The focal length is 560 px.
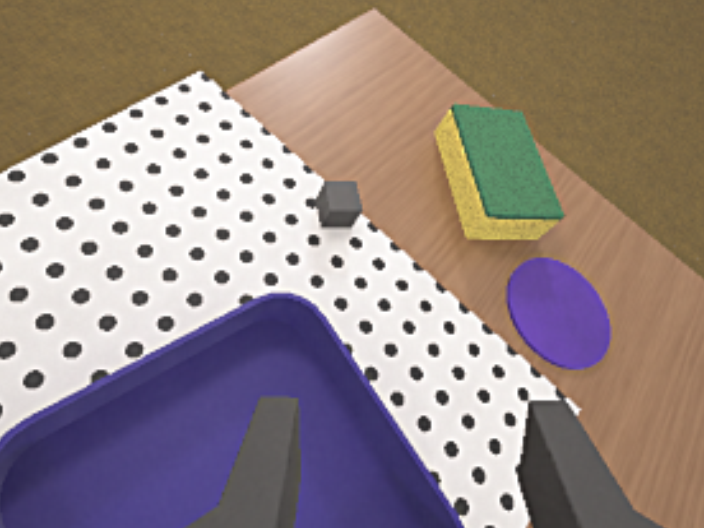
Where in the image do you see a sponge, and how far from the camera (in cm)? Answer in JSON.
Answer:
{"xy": [496, 174], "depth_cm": 43.9}

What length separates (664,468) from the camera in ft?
1.355

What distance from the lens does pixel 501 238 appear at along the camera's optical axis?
0.458m

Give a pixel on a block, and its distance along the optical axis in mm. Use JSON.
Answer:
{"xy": [337, 205], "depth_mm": 394}

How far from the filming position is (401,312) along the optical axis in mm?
401

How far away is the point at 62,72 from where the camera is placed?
4.474 ft

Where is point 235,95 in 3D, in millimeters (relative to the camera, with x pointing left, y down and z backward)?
(92, -137, -442)

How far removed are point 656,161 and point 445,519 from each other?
2.046m

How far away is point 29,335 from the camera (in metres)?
0.319

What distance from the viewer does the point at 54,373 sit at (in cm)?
31.5

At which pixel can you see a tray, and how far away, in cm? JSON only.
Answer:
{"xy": [179, 460], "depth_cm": 31.4}

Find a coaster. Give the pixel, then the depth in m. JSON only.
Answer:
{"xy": [557, 315], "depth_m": 0.440}

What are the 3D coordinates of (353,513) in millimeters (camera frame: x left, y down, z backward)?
(-2, 136, -330)

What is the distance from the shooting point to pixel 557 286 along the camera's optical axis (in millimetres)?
453

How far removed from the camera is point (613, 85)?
2.137 meters
